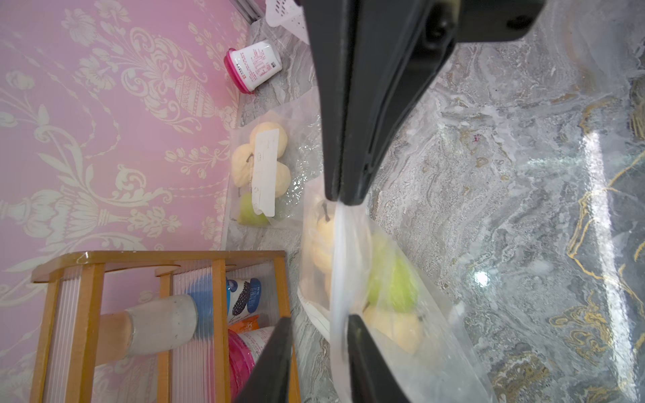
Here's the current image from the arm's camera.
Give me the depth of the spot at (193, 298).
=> 33.6 cm.
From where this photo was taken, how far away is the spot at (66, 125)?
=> 34.4 cm.
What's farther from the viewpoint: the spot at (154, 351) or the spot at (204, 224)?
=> The spot at (204, 224).
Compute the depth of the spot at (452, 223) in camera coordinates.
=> 32.7 cm.
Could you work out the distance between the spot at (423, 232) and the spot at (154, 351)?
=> 39.4 cm.
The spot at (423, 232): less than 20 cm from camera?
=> No.
